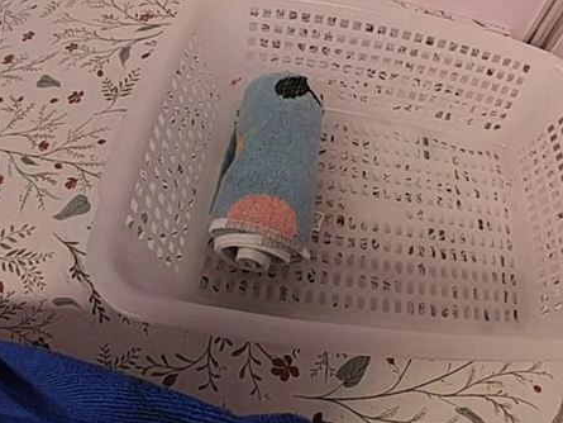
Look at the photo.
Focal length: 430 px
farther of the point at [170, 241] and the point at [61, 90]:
The point at [61, 90].
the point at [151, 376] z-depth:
0.273m.
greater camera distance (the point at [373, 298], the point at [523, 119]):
The point at [523, 119].
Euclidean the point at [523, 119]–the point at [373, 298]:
0.233m.
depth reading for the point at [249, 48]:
0.347m.
